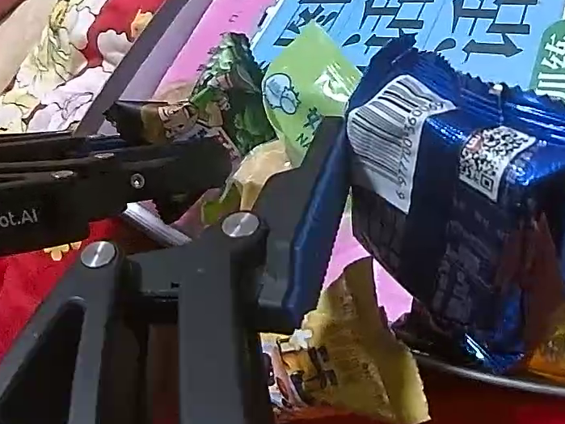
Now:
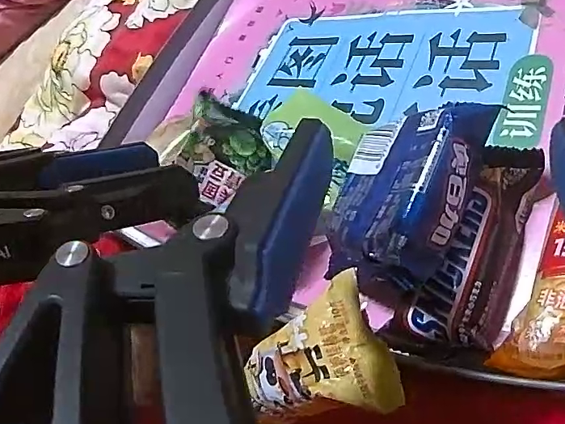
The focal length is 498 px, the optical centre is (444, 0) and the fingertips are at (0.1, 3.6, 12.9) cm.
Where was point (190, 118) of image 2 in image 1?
[195, 83]
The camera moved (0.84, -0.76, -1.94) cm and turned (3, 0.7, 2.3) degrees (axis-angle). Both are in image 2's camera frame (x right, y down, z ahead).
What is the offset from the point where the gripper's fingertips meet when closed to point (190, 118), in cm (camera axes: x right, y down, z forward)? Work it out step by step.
In image 1: (195, 83)
Lens distortion: too large to triangulate
Depth ~ 22.8 cm
Right of the camera ~ -13.1 cm
Down from the camera ~ 6.1 cm
From the fingertips = (right, down, depth) - fingertips = (-13.1, 6.1, 22.8) - (0.1, 3.6, 12.9) = (-13.2, 2.5, 9.9) cm
Is that point where the fingertips would close? no
